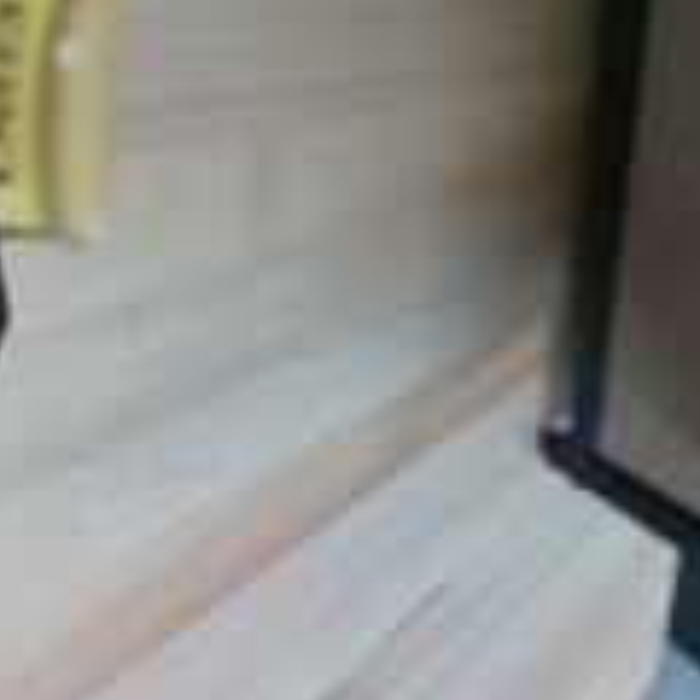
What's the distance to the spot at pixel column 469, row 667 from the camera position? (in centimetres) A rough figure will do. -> ~48 centimetres.
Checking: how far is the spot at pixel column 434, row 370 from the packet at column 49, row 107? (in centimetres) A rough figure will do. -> ~30 centimetres.
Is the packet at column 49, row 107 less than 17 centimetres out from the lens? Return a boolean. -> True
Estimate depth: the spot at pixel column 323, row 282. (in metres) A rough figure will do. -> ~0.31 metres.
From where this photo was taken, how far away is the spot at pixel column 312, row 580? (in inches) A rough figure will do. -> ~14 inches.
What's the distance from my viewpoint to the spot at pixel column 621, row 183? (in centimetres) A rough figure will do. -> ~43 centimetres.
